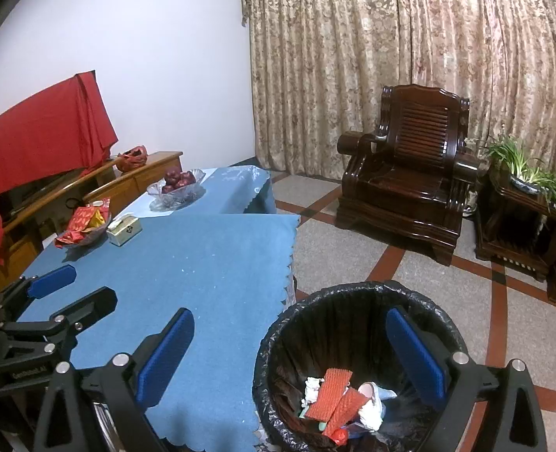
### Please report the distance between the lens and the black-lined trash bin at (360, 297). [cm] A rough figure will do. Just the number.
41

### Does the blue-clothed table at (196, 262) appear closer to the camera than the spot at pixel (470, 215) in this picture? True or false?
true

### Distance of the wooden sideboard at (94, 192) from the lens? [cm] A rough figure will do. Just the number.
120

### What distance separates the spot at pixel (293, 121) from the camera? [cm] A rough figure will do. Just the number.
235

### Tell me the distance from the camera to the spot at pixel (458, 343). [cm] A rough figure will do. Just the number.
27

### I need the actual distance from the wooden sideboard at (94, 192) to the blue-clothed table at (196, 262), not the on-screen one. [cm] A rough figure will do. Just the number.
119

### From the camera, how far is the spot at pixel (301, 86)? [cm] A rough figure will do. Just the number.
211

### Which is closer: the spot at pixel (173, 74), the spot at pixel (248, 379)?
spot at pixel (248, 379)

